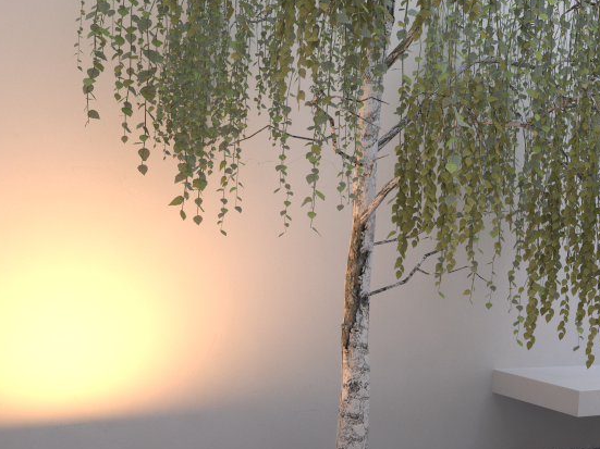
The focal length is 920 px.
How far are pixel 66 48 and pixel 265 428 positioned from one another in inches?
59.1

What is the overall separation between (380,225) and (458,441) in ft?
3.33

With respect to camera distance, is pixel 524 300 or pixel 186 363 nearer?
pixel 186 363

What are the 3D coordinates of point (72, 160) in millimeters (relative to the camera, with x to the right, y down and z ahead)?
(-714, -207, 3558)

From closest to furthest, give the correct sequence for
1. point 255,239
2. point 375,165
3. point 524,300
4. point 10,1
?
point 375,165, point 10,1, point 255,239, point 524,300

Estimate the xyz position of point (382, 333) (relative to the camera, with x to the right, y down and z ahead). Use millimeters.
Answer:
(322, 445, 3885)

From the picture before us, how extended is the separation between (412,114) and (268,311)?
141 centimetres

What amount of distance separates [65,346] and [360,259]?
101 cm

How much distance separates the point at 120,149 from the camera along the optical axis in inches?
142

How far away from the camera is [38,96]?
11.6 ft

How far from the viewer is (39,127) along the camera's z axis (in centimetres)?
353

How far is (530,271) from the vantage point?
8.32 ft

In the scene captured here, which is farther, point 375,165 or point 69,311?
point 69,311

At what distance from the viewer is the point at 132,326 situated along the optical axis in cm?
361

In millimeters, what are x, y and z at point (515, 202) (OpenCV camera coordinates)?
(907, -106, 4075)

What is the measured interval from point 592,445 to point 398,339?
3.82 feet

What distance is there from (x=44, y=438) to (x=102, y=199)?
0.82 meters

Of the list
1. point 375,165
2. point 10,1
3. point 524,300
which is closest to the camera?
point 375,165

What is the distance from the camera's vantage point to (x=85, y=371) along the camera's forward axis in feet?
11.7

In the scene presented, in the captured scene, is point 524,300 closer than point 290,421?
No

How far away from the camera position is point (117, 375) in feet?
11.8

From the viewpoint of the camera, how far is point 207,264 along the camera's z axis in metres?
3.68

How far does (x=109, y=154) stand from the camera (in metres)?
3.59
